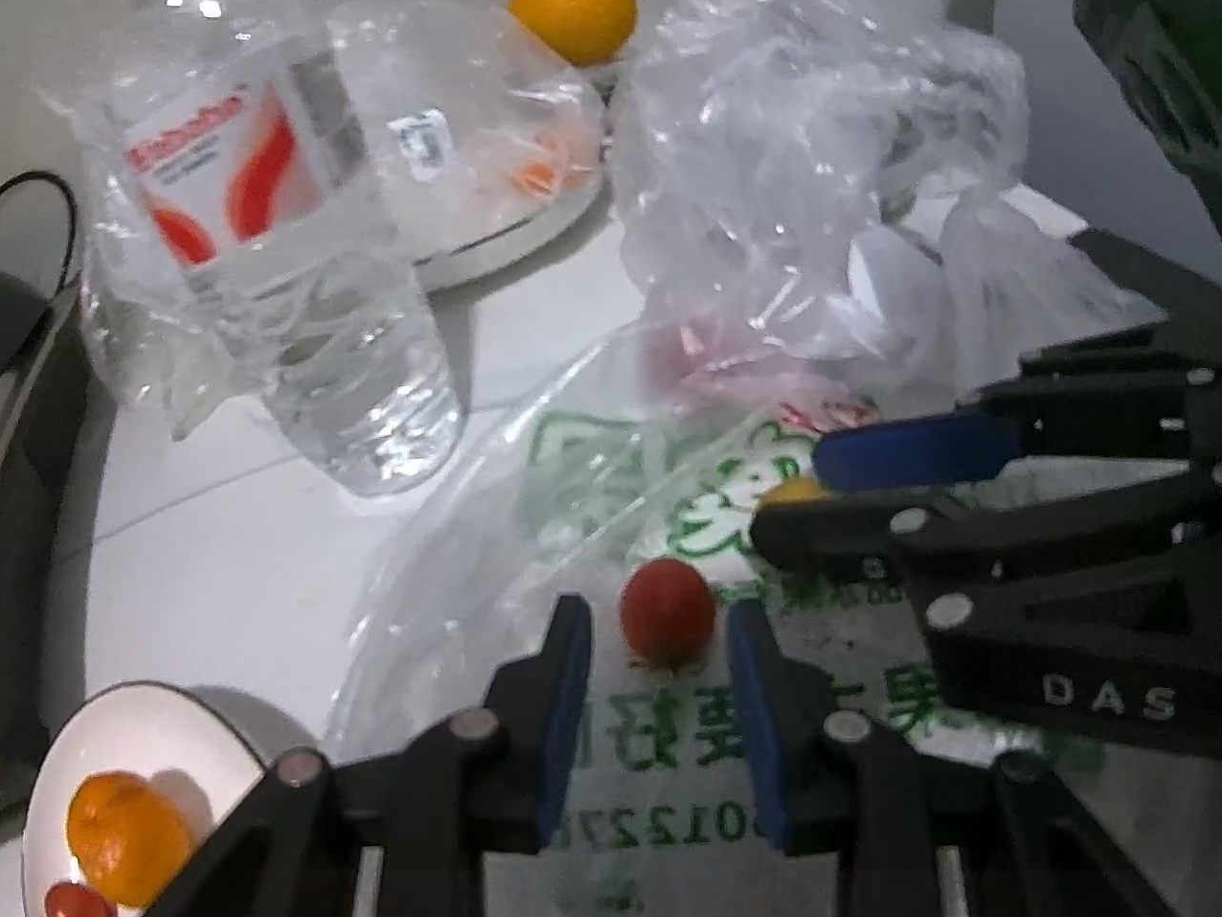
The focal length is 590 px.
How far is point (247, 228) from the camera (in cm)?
11.4
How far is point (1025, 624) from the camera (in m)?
0.07
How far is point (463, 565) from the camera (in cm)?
14.2
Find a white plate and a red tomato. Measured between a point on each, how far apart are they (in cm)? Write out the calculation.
White plate: pixel (214, 761), depth ≈ 12.0 cm
Red tomato: pixel (666, 601), depth ≈ 14.2 cm
Difference in the image plane ≈ 14.3 cm
Depth difference = 14.2 - 12.0 = 2.2 cm
Straight-line distance = sqrt(difference in the image plane^2 + depth difference^2) = sqrt(14.3^2 + 2.2^2) = 14.5 cm
